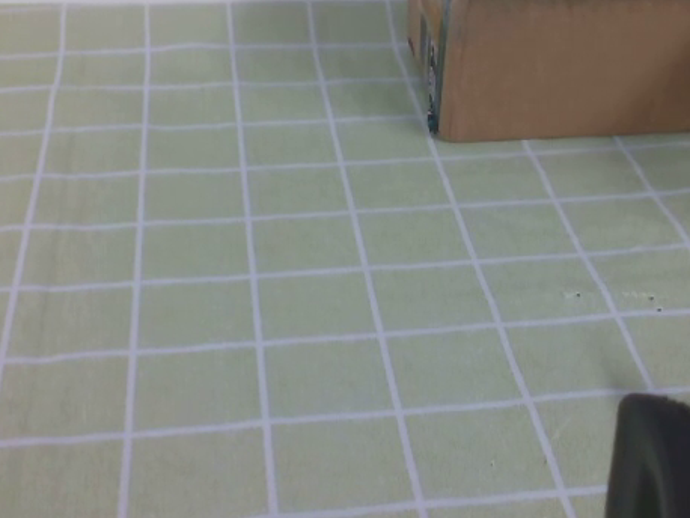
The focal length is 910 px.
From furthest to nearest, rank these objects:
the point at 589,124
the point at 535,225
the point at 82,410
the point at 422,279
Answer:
1. the point at 589,124
2. the point at 535,225
3. the point at 422,279
4. the point at 82,410

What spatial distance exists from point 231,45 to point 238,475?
30.6 centimetres

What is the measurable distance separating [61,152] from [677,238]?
0.298 meters

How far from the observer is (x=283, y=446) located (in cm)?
32.3

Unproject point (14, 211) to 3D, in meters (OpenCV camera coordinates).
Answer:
(-0.152, -0.022, 0.422)

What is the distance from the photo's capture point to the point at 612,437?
32.8 cm

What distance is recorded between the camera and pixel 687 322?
1.230 ft

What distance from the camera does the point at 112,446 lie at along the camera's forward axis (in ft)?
1.056

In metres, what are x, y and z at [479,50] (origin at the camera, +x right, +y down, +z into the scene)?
(0.064, -0.099, 0.435)

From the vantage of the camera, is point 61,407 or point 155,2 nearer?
point 61,407

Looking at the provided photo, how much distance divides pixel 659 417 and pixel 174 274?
0.309m

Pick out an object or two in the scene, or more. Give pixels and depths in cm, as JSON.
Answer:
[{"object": "cardboard box", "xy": [615, 17], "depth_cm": 42.9}]

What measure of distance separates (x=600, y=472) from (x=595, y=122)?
213 millimetres

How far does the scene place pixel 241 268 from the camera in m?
0.395

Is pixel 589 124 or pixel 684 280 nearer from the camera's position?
pixel 684 280

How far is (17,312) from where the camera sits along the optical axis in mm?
372

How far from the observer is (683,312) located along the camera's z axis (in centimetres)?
38.0

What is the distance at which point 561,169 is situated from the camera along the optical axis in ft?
1.502
